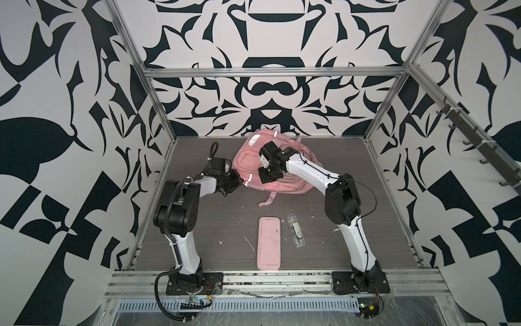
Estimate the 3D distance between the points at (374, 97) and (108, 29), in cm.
122.6
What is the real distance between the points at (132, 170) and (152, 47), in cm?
53.8
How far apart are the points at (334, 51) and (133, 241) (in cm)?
120.6
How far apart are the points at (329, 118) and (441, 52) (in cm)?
54.2
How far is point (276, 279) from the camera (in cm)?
77.2
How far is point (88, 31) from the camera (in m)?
0.680
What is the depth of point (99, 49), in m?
0.723
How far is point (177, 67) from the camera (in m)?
0.955
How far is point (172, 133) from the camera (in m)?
1.241
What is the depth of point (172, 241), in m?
0.541
